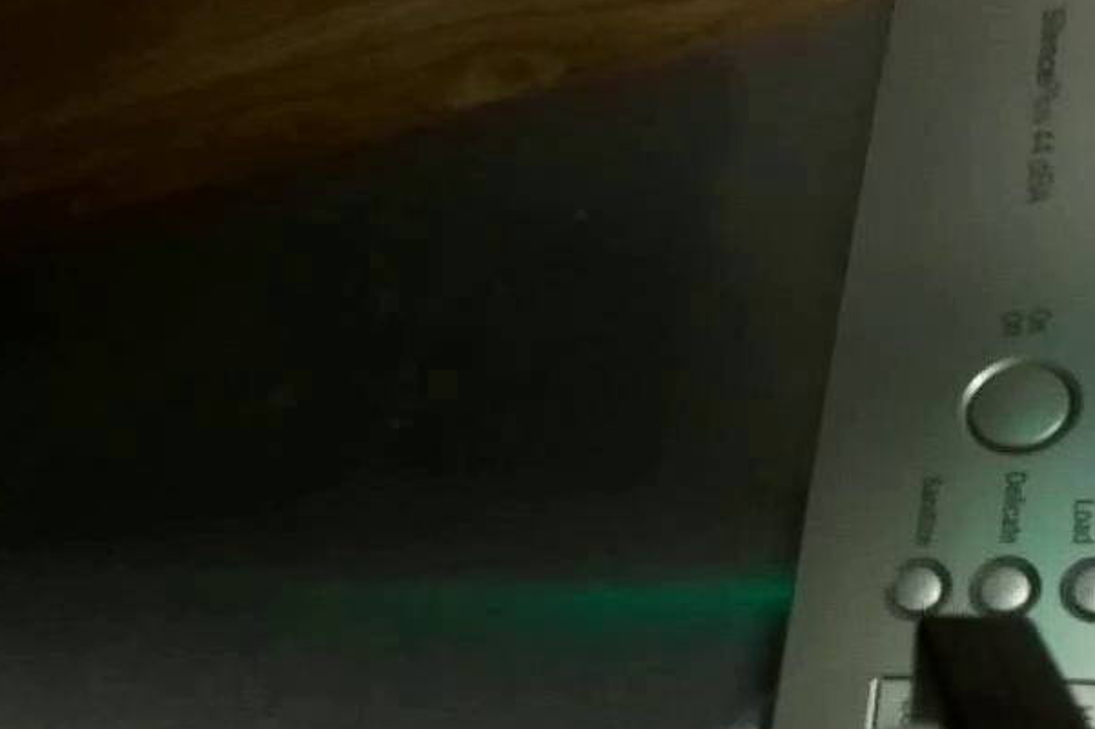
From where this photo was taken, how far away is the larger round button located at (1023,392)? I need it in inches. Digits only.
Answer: 10.7
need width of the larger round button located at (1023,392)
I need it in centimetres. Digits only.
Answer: 2.2
